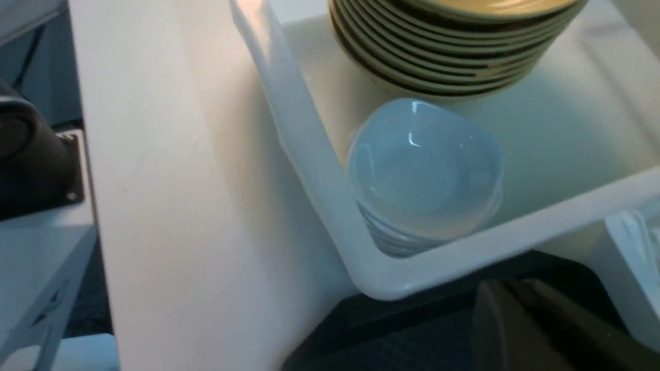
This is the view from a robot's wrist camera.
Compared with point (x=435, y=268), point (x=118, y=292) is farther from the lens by 4.9in.
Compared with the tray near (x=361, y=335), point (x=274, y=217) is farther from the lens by 2.5in.
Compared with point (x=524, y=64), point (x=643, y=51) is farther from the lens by 7.1in.
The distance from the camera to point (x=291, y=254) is 17.3in.
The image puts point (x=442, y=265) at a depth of 11.5in.
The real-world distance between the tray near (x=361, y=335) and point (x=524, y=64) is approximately 10.4in.
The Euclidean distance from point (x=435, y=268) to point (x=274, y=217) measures 8.2in.
